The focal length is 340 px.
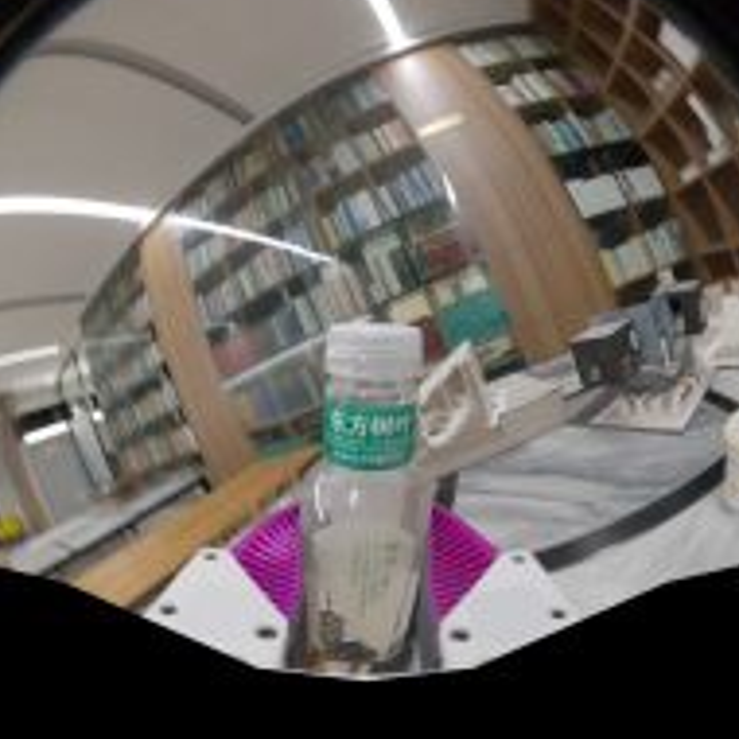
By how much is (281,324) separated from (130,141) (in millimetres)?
2141

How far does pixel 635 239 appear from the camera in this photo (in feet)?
5.37

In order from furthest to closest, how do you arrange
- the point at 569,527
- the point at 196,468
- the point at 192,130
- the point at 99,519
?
1. the point at 196,468
2. the point at 192,130
3. the point at 99,519
4. the point at 569,527

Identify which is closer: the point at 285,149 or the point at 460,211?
the point at 460,211

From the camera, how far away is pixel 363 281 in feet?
7.43

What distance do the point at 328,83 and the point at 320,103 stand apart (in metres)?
0.22

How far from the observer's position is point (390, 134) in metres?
2.01

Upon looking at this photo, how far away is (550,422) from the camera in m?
0.68

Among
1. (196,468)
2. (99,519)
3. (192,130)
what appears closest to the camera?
(99,519)

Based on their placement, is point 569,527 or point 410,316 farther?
point 410,316

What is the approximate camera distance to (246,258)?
2510 mm

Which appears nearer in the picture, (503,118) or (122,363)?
(503,118)

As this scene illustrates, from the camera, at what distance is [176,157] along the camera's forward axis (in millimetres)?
2243

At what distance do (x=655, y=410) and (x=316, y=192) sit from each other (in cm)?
243.4

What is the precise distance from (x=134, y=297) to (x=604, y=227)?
4674mm

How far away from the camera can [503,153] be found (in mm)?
1814

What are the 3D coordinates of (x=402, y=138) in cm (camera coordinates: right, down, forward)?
(23.9, -164.3, 199.8)

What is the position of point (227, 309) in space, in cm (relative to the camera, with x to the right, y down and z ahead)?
(-118.4, -50.6, 264.3)

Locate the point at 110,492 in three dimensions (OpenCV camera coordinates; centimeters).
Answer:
(-203.4, 96.1, 194.4)

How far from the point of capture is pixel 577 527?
0.35 m

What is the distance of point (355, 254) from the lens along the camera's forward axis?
2251 millimetres

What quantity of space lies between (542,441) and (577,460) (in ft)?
0.49

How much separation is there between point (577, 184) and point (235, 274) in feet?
8.81
